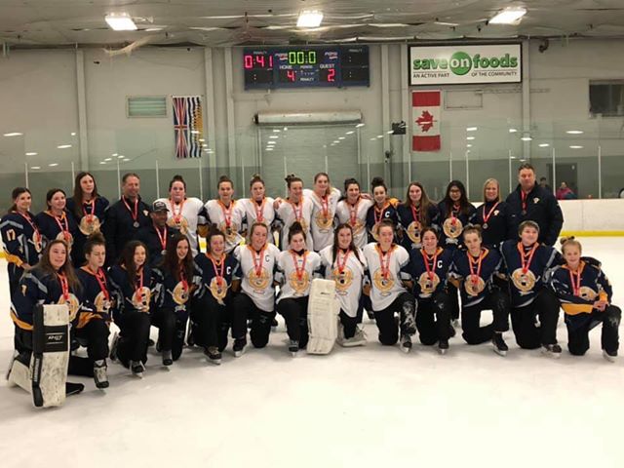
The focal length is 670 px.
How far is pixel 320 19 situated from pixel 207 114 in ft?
11.1

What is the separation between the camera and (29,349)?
3607mm

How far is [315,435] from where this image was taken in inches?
114

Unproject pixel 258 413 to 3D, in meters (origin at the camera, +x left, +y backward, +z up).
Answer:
(0.25, -3.22, -0.86)

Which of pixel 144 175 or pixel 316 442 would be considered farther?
pixel 144 175

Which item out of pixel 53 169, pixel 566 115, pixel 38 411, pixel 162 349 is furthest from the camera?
pixel 566 115

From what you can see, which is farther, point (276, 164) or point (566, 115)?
point (566, 115)

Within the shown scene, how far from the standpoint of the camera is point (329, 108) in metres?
13.5

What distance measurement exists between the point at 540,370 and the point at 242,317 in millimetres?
1853

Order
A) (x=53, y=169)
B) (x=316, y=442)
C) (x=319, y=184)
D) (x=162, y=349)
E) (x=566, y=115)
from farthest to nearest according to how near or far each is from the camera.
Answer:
(x=566, y=115) > (x=53, y=169) > (x=319, y=184) > (x=162, y=349) > (x=316, y=442)

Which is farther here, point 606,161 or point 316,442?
point 606,161

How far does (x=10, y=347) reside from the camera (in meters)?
4.75

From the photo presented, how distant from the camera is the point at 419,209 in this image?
517 centimetres

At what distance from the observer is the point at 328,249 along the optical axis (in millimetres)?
4711

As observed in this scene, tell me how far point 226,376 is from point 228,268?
2.69 ft

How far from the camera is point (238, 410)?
3.28m

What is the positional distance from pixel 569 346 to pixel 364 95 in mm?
10146

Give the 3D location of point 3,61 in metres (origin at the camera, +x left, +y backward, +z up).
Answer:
(6.10, -13.35, 3.40)

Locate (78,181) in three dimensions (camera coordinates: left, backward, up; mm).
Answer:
(1604, -4637, 358)

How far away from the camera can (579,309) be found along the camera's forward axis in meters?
4.11

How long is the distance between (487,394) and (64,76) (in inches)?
482

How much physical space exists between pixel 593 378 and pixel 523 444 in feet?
3.74

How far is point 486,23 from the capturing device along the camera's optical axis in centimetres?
1237
